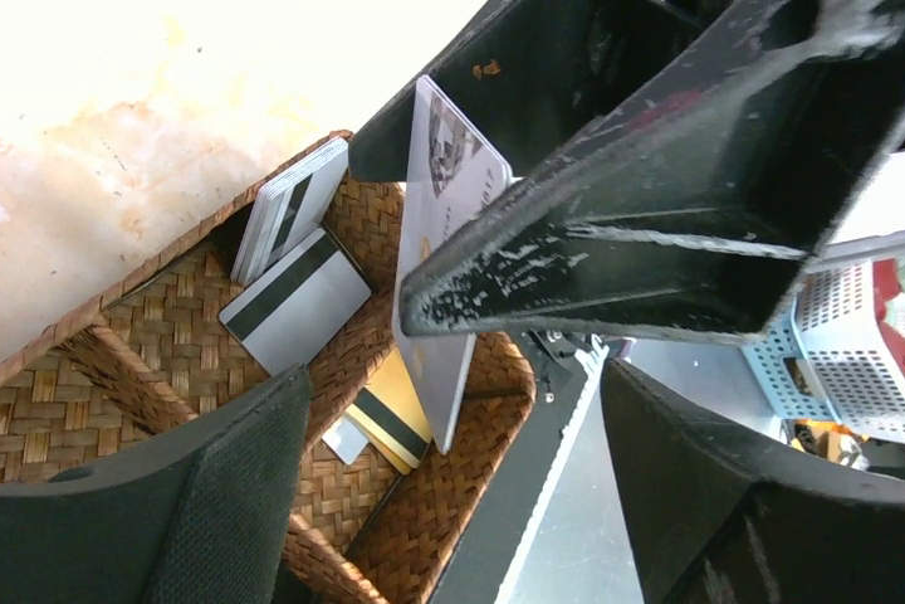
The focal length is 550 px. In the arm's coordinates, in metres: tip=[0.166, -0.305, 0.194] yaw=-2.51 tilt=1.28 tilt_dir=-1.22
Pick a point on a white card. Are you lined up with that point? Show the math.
White card: at (459, 170)
Going straight down, the gripper lands at: (459, 372)
Gap right in the picture ≈ -0.031 m
Gap up in the picture ≈ 0.036 m
Picture right, in the arm's axes = (cos(yaw), sin(yaw)) = (cos(-2.51), sin(-2.51)) = (-0.807, -0.590)
Picture up, in the arm's axes = (-sin(yaw), cos(yaw)) = (0.590, -0.807)
Move = gap right · picture right + gap up · picture up = -0.031 · (-0.807, -0.590) + 0.036 · (0.590, -0.807) = (0.046, -0.011) m
Target = tip + move = (0.166, -0.305) + (0.046, -0.011) = (0.212, -0.316) m
Distance to move = √(0.046² + (-0.011)²) = 0.047 m
Lined up (within 0.02 m)? 0.047 ≥ 0.02, so no
